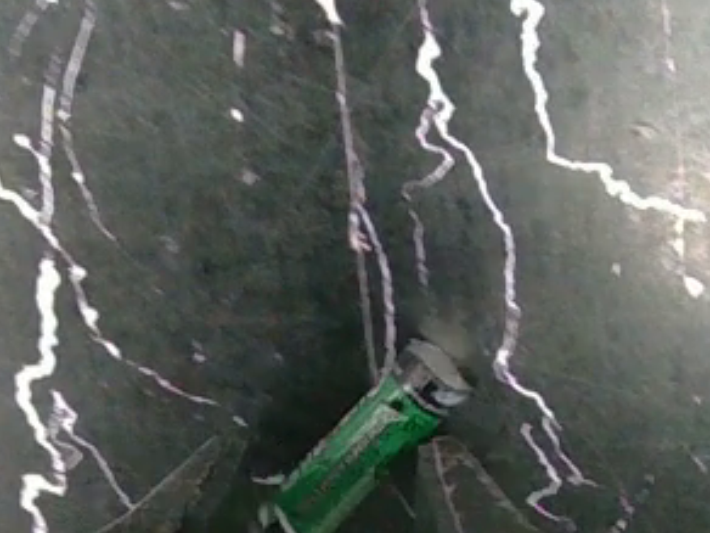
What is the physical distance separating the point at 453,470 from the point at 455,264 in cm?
2.9

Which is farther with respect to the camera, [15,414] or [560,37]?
[15,414]

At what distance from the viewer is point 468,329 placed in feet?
0.471

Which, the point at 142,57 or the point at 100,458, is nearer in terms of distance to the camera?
the point at 142,57

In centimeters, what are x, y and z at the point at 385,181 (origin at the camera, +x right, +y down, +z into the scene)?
(0.4, -1.1, 13.8)

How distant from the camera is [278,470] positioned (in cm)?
15.5

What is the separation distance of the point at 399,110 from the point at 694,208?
0.039 meters

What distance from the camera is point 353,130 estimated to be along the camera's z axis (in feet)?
0.448

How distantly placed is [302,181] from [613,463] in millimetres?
59

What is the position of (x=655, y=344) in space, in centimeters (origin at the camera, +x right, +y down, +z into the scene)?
(4.1, 1.1, 14.1)

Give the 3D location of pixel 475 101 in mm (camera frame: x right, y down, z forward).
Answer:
(15, -21, 133)

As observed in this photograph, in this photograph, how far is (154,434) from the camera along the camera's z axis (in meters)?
0.155

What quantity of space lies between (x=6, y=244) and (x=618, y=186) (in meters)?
0.083

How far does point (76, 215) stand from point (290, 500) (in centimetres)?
5.0

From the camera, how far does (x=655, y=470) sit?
0.147 metres

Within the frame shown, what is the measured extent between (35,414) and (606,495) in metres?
0.085

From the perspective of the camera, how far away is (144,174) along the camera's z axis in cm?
14.2

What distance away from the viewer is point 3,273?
14.9cm

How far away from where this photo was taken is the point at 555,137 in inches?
5.26

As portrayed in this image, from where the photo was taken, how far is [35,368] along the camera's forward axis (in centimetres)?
15.3
